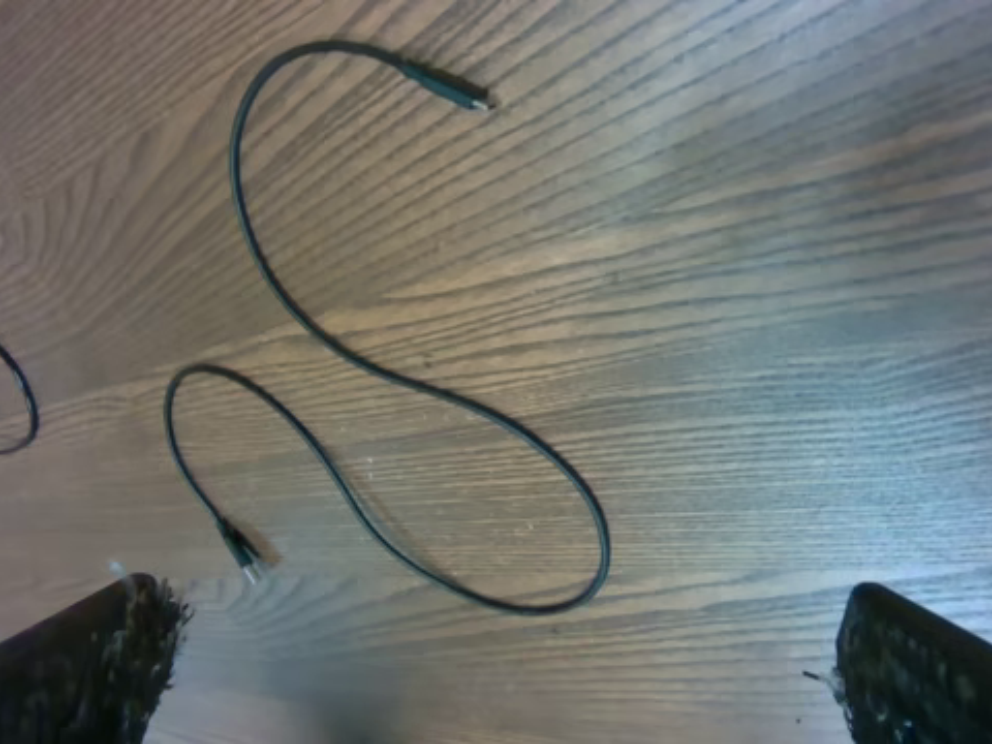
Q1. Which way must you shift to be aligned with the plug @ [244, 548]: left or right? Reply in plain English.
A1. Looks like left.

Q2. The plug @ [244, 548] is how far from the camera? Reply in plain English.
A2. Maybe 462 millimetres.

